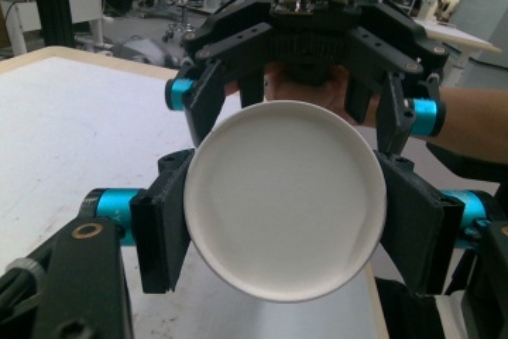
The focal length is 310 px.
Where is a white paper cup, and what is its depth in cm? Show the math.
Pixel: (285, 195)
Endpoints: (185, 201), (384, 201)
Span in pixels = 384 − 185 = 199 px
Physical span ≈ 5.8 cm
Distance from the camera = focal length × physical span / span in pixels = 310 × 5.8 / 199 = 9.0 cm
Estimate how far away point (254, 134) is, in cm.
9.6
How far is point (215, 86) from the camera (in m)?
0.15
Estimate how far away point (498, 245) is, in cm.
6.3
